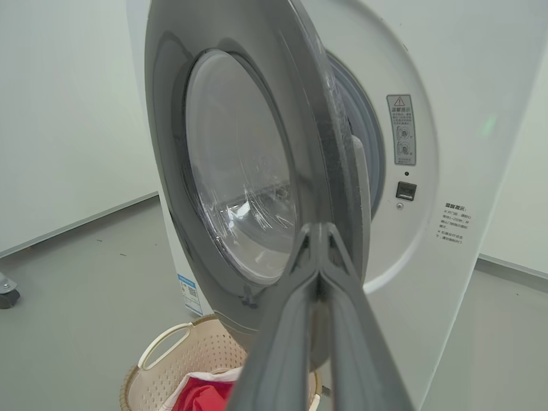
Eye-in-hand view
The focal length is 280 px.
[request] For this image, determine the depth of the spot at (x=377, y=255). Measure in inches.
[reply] 15.1
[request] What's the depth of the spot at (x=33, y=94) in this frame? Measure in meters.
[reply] 0.899
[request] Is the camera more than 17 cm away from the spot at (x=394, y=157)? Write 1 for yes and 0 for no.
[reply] 1
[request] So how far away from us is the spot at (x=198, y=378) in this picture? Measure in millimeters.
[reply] 514
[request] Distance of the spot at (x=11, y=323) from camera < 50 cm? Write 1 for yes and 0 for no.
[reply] 0
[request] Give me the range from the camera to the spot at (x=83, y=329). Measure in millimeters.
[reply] 741
